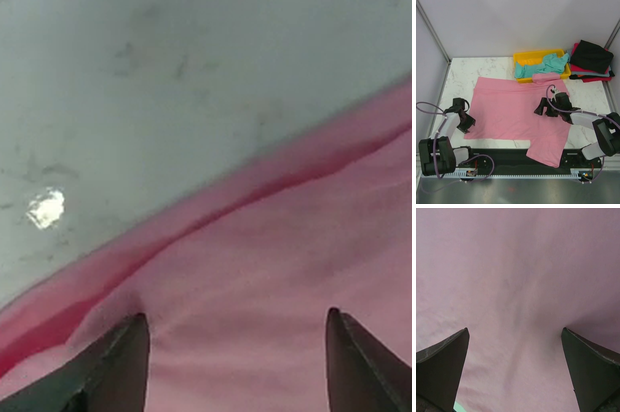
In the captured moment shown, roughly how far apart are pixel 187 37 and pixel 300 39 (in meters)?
0.02

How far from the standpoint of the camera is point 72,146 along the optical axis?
0.13m

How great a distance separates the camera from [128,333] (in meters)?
0.13

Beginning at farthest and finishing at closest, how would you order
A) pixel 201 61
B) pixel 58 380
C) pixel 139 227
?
pixel 139 227 > pixel 201 61 > pixel 58 380

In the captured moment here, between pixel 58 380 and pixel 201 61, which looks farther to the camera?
pixel 201 61

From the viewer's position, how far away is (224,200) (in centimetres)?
14.2

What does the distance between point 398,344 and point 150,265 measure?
0.08 m

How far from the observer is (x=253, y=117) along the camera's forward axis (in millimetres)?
132

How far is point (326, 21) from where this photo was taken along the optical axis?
12.1 cm

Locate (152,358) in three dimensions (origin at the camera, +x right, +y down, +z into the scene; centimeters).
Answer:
(-1.4, 4.1, 16.6)

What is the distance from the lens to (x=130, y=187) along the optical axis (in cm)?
13.9

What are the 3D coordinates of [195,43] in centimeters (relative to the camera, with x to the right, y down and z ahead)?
(-0.2, -3.1, 12.2)

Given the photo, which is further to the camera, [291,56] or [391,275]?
[391,275]

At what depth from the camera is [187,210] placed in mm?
143

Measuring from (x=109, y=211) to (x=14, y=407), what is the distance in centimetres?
5.9

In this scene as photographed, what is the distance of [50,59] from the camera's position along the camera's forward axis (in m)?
0.12

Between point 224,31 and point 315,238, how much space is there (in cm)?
5.5

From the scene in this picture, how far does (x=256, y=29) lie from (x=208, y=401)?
107 millimetres

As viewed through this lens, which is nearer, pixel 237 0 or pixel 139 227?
pixel 237 0

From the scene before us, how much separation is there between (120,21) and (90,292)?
66 mm

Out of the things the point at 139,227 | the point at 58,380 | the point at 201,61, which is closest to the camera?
the point at 58,380

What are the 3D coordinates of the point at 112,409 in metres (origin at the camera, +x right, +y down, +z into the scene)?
(-0.016, 0.035, 0.107)

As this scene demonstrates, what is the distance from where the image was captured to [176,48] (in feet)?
0.40
